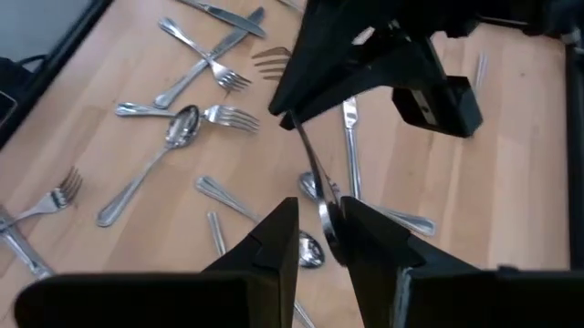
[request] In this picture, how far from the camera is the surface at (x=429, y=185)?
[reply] around 38.8 centimetres
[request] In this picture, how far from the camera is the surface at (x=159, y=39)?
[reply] around 44.0 centimetres
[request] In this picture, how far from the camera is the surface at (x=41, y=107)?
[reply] around 38.9 centimetres
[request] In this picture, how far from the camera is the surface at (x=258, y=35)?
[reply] around 45.4 centimetres
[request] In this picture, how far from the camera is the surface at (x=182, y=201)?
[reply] around 35.8 centimetres
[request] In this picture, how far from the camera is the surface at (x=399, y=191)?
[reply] around 38.2 centimetres
